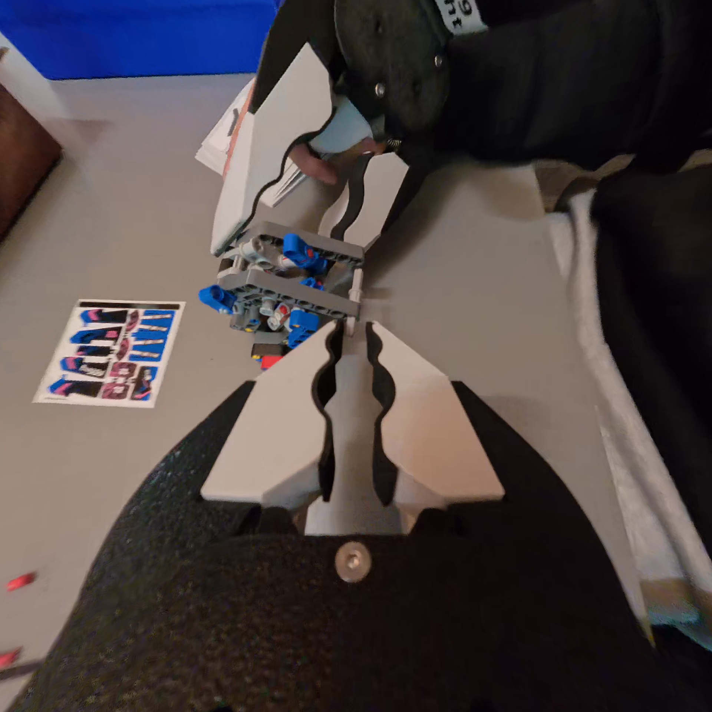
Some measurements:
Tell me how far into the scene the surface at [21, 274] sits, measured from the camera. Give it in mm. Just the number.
240
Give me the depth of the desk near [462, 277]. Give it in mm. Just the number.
215
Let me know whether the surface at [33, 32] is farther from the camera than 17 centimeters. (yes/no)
yes
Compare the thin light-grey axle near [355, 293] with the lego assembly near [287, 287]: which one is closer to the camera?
lego assembly
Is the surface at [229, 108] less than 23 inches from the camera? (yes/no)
yes
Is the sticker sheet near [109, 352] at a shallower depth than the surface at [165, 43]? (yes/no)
yes
